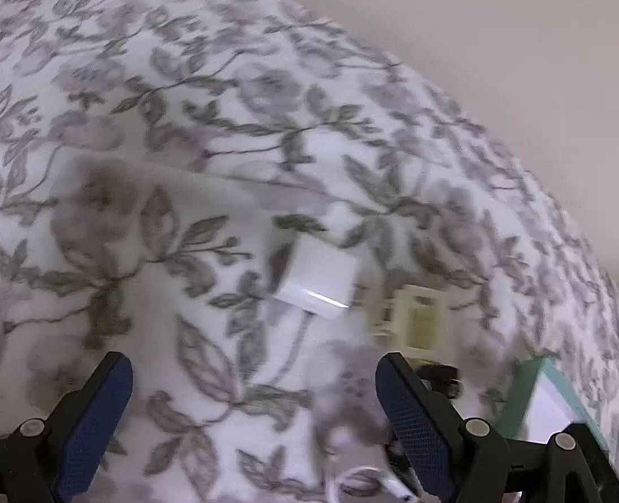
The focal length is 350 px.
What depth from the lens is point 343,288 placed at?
20.7 cm

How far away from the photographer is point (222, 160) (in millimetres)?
243

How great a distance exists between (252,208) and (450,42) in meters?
0.337

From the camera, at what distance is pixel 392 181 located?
284 mm

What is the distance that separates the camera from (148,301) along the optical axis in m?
0.188

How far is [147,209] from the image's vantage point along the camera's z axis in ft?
0.680

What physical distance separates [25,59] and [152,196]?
240mm

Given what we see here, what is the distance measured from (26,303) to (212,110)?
0.203 m

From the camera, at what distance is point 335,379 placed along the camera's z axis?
20.9 centimetres

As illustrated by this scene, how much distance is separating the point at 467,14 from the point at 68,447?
0.482 m

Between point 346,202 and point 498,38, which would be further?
point 498,38

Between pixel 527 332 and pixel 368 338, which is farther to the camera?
pixel 527 332

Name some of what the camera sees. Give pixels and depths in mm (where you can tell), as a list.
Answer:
- clear plastic cup (366, 491)
- floral bedsheet (27, 157): 185 mm
- white charger block (316, 279): 203 mm

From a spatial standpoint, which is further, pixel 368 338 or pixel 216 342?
pixel 368 338

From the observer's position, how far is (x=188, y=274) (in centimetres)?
20.2

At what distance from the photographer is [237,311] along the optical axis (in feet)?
0.672

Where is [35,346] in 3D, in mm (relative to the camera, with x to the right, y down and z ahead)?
(-158, 56, 151)

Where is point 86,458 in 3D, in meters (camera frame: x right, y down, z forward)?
(-0.053, 0.052, 0.062)
